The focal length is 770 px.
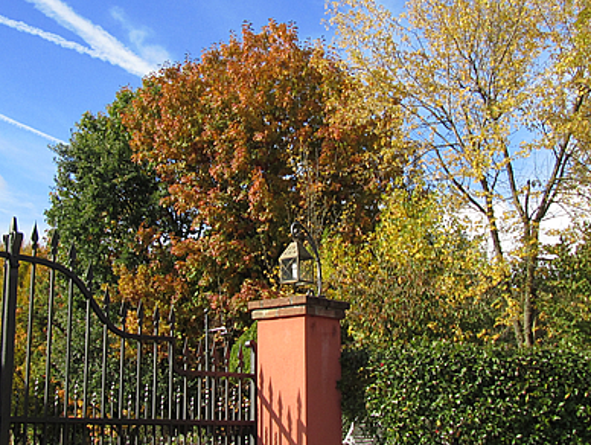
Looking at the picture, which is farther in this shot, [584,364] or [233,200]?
[233,200]

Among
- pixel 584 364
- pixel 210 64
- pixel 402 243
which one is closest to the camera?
pixel 584 364

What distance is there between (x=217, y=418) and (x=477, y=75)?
13.1 metres

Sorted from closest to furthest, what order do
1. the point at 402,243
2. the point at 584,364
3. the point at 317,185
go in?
the point at 584,364
the point at 402,243
the point at 317,185

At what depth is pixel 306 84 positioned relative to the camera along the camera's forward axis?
65.9 ft

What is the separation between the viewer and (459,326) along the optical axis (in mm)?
15476

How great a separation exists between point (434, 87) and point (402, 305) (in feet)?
21.0

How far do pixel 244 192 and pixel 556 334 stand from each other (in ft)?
26.4

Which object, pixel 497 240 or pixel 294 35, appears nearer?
pixel 497 240

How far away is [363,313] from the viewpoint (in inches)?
515

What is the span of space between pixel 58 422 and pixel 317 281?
950 centimetres

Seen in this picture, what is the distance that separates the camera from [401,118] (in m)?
17.6

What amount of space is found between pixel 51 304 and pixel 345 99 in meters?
13.8

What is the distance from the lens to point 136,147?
21.4m

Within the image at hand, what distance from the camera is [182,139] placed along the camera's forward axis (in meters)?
20.3

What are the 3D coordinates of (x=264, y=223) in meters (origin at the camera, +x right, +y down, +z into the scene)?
(-0.79, 0.02, 19.09)

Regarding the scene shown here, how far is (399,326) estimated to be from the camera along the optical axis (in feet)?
42.5

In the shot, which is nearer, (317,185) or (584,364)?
(584,364)

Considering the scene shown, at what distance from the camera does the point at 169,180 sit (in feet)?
69.5

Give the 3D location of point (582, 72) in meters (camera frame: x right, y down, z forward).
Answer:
(6.10, -3.19, 16.56)

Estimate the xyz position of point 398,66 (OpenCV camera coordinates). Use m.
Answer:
(2.37, -3.62, 17.88)

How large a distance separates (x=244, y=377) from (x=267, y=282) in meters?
12.5

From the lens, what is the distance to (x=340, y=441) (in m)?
6.33
